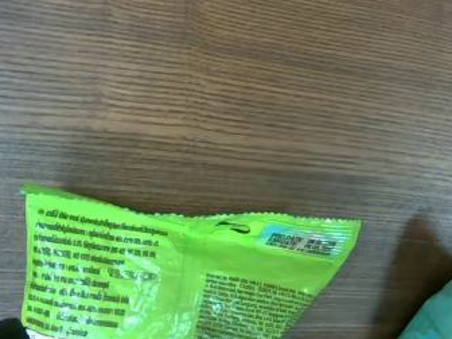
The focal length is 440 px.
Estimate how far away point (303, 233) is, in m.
0.197
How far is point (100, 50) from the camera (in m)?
0.197
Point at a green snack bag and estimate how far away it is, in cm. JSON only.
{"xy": [167, 296], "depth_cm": 17.9}
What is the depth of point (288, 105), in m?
0.220
